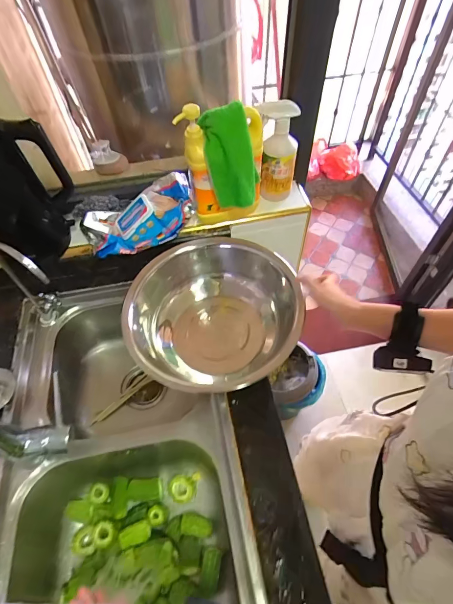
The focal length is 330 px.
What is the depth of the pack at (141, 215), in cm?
73.2
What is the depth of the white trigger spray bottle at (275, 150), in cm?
74.7
